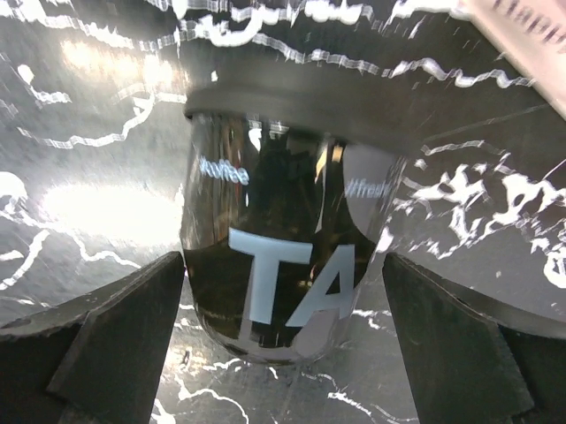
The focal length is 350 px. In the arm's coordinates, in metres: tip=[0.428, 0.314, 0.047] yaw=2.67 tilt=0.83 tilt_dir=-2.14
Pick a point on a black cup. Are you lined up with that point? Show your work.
Black cup: at (287, 203)
Where the gripper would land if lowered straight down: (282, 260)
Gap right in the image ~ -0.003 m
Gap up in the image ~ 0.025 m
Image right, in the arm's axes = (cos(yaw), sin(yaw)) = (cos(2.67), sin(2.67)) = (-0.891, 0.454)
Image up, in the arm's axes = (-sin(yaw), cos(yaw)) = (-0.454, -0.891)
Move = gap right * image right + gap up * image up = -0.003 * (-0.891, 0.454) + 0.025 * (-0.454, -0.891) = (-0.009, -0.024) m
New position = tip + move = (0.428, 0.314) + (-0.009, -0.024) = (0.419, 0.290) m
Distance to move = sqrt((-0.009)**2 + (-0.024)**2) = 0.026 m
Lined up (within 0.02 m)? 0.026 >= 0.02, so no
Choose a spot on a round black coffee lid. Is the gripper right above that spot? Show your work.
Round black coffee lid: at (340, 102)
Where the gripper would land if lowered straight down: (282, 260)
Gap right in the image ~ 0.034 m
Gap up in the image ~ 0.078 m
Image right, in the arm's axes = (cos(yaw), sin(yaw)) = (cos(2.67), sin(2.67)) = (-0.891, 0.454)
Image up, in the arm's axes = (-sin(yaw), cos(yaw)) = (-0.454, -0.891)
Move = gap right * image right + gap up * image up = 0.034 * (-0.891, 0.454) + 0.078 * (-0.454, -0.891) = (-0.066, -0.054) m
New position = tip + move = (0.428, 0.314) + (-0.066, -0.054) = (0.362, 0.260) m
Distance to move = sqrt((-0.066)**2 + (-0.054)**2) = 0.085 m
Lined up (within 0.02 m)? 0.085 >= 0.02, so no
